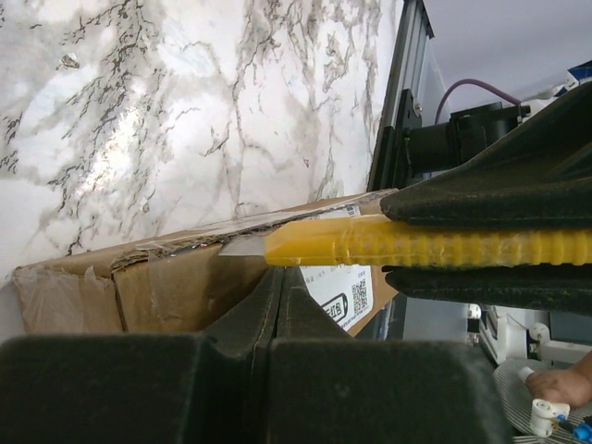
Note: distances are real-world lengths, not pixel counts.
d(the spot at pixel (563,30), the spot at pixel (242,20)): 25.7 inches.
d(the spot at pixel (7,100), the spot at pixel (388,148)): 15.3 inches.
d(the spot at pixel (474,46), the spot at pixel (301,228)): 29.1 inches.
the spot at pixel (563,30) distance to camera: 24.5 inches.
further back: the spot at pixel (474,46) or the spot at pixel (301,228): The spot at pixel (474,46).
camera depth of the spot at pixel (242,20): 9.8 inches.
the spot at pixel (368,175) depth from viewpoint: 16.2 inches.
the spot at pixel (388,148) z-depth: 17.7 inches.
